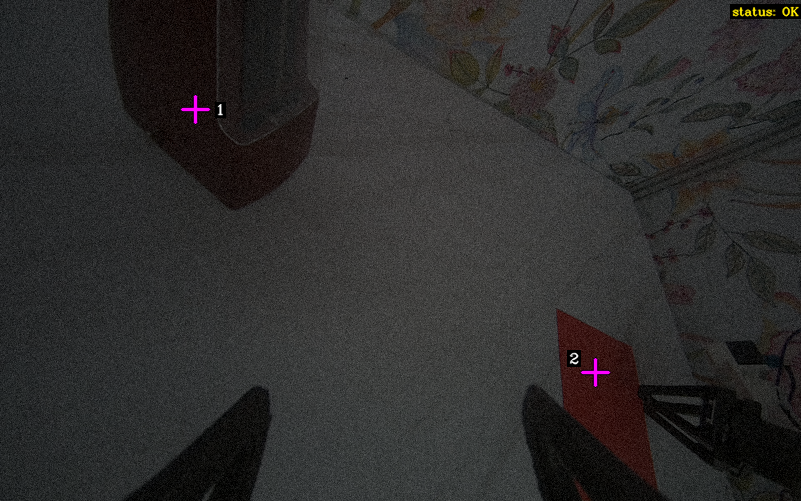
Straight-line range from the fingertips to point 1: 18.0 cm.
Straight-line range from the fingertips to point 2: 42.4 cm.
